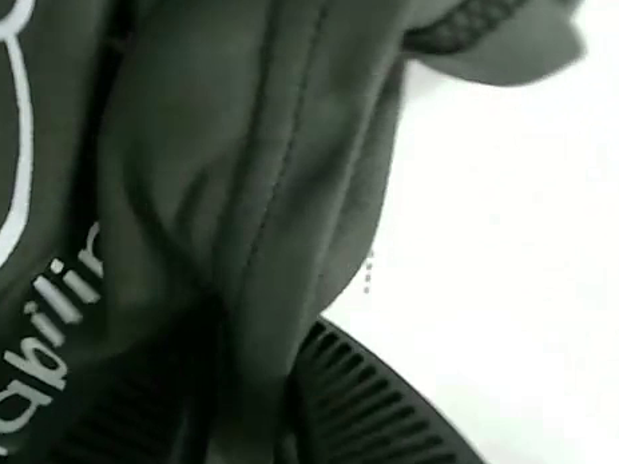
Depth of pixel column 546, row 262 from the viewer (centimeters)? roughly 15.6 cm
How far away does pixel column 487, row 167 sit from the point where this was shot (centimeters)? roughly 14.3 cm
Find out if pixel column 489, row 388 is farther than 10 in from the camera no
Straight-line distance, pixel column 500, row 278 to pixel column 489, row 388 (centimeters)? roughly 3.6 cm
